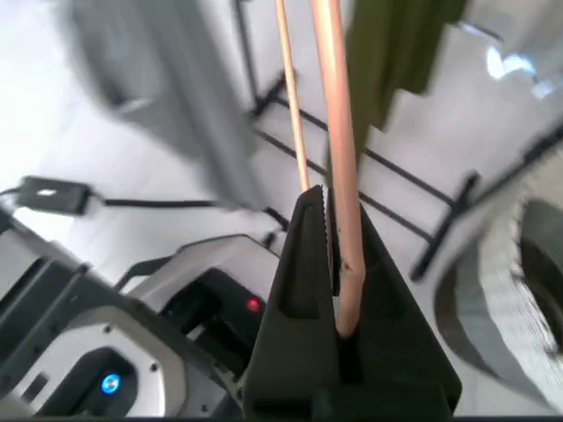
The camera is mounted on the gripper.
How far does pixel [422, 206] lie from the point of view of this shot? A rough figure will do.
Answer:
approximately 1189 millimetres
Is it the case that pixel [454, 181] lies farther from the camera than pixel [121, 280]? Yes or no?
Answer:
yes
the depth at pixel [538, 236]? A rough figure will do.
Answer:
approximately 942 millimetres
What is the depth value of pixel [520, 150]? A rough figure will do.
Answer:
approximately 1226 millimetres
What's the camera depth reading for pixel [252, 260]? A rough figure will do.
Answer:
approximately 901 millimetres
